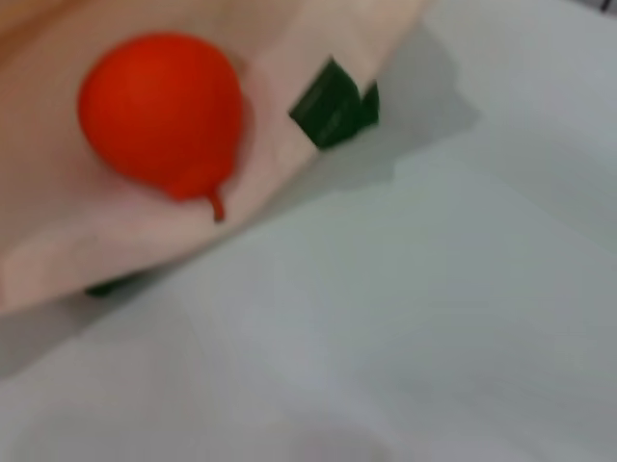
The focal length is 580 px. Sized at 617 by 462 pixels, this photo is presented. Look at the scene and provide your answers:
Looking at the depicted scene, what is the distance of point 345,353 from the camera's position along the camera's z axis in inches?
11.44

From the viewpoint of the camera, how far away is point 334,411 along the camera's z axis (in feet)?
0.91

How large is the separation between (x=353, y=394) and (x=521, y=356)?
0.08 metres

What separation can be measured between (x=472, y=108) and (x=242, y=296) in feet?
0.59

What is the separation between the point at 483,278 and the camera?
0.995 ft

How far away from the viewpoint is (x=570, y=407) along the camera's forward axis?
0.891ft

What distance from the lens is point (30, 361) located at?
0.30 meters

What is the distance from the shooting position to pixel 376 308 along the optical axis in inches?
11.82

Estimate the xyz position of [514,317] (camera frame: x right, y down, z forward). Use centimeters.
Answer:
(9.9, 4.2, 29.3)

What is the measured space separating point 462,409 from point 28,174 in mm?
254

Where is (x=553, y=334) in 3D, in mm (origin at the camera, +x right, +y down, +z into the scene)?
(116, 50, 287)

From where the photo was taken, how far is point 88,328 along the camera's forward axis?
306 mm

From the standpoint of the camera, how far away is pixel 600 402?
27.1 cm

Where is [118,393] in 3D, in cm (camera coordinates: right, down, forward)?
(-9.7, 7.9, 29.0)

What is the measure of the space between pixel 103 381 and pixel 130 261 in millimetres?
61

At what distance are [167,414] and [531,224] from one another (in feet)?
0.69

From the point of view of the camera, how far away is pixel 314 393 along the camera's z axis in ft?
0.93

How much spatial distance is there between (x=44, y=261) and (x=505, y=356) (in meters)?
0.23
